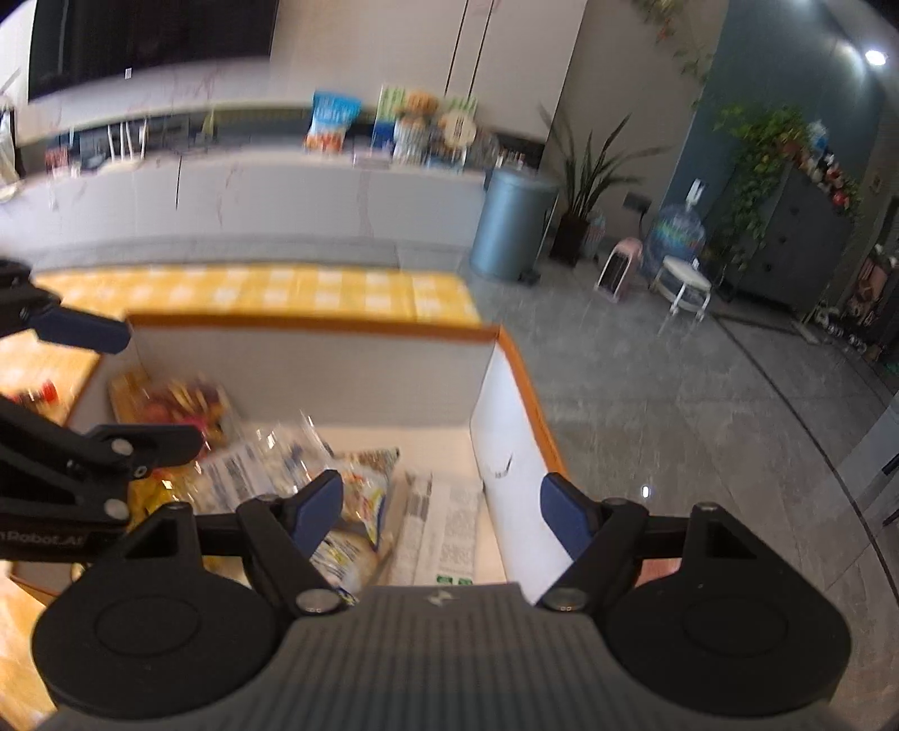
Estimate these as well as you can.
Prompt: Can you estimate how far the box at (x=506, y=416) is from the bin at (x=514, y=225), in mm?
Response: 1225 mm.

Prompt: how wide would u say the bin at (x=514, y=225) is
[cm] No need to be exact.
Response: 23 cm.

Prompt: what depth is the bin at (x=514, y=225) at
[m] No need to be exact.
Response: 1.37 m.

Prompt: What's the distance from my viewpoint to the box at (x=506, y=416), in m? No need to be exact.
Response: 0.30 m.

